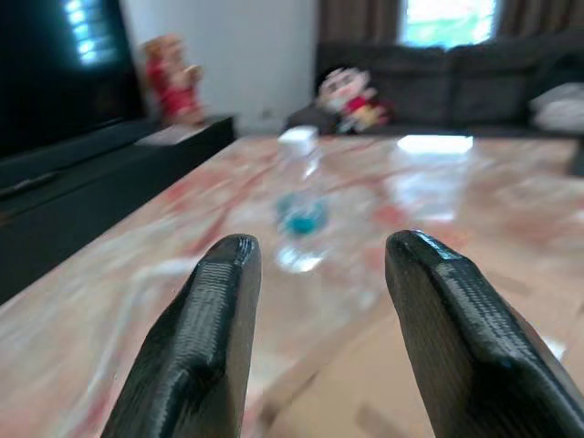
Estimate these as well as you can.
Estimate the physical length of the bottle from the picture. Report lengths in inches. Leave out the unit. 5.7
Is the bottle small enough across to fit a 0.8 in opening? no
Depth to the bottle, please. Report lengths in inches. Leave out the unit. 13.9
